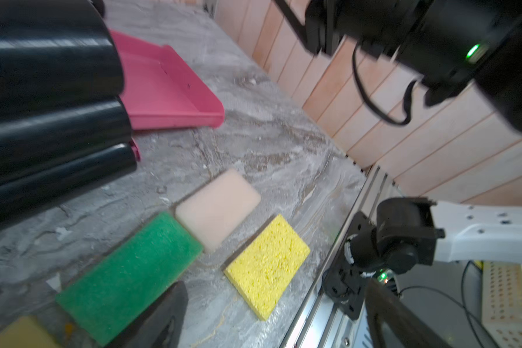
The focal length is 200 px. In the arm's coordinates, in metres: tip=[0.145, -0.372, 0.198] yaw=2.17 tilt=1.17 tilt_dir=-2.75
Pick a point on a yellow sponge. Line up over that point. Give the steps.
Yellow sponge: pixel (261, 272)
Going straight down, the gripper lands at: (207, 316)
Gap right in the picture ≈ 0.059 m
Gap up in the picture ≈ 0.048 m
Picture right, in the arm's axes = (cos(yaw), sin(yaw)) = (cos(2.17), sin(2.17)) = (-0.564, 0.826)
Picture up, in the arm's axes = (-sin(yaw), cos(yaw)) = (-0.826, -0.564)
Move = gap right * picture right + gap up * picture up = 0.059 * (-0.564, 0.826) + 0.048 * (-0.826, -0.564) = (-0.073, 0.022) m
Goal = tip + move = (0.145, -0.372) + (-0.073, 0.022) = (0.072, -0.350) m
Distance to move = sqrt((-0.073)^2 + 0.022^2) = 0.076 m
Lined up to begin with (within 0.02 m)? 0.076 >= 0.02, so no
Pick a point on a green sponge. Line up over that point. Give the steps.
Green sponge: pixel (106, 300)
Going straight down, the gripper lands at: (207, 316)
Gap right in the picture ≈ -0.100 m
Gap up in the picture ≈ 0.009 m
Picture right, in the arm's axes = (cos(yaw), sin(yaw)) = (cos(2.17), sin(2.17)) = (-0.564, 0.826)
Picture up, in the arm's axes = (-sin(yaw), cos(yaw)) = (-0.826, -0.564)
Move = gap right * picture right + gap up * picture up = -0.100 * (-0.564, 0.826) + 0.009 * (-0.826, -0.564) = (0.049, -0.088) m
Goal = tip + move = (0.145, -0.372) + (0.049, -0.088) = (0.194, -0.460) m
Distance to move = sqrt(0.049^2 + (-0.088)^2) = 0.101 m
Lined up to begin with (within 0.02 m)? 0.101 >= 0.02, so no
